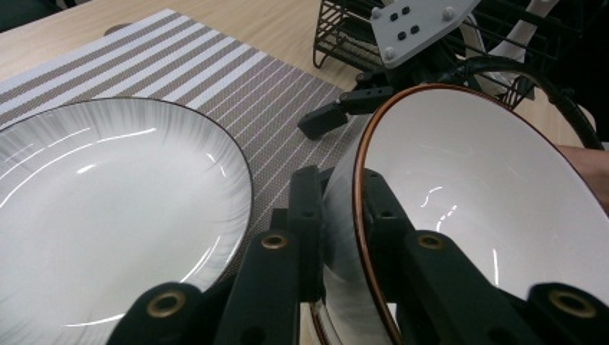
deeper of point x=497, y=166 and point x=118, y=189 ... point x=118, y=189
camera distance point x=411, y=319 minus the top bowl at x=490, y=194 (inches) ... -4
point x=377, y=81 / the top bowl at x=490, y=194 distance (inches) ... 5
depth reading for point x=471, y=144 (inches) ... 6
